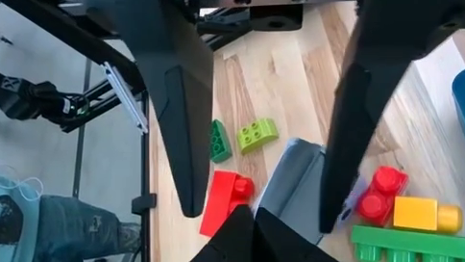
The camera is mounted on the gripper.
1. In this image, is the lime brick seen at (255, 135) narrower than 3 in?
yes
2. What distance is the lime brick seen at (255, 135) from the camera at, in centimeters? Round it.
Depth: 46 cm.
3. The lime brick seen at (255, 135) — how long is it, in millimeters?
60 mm, roughly.
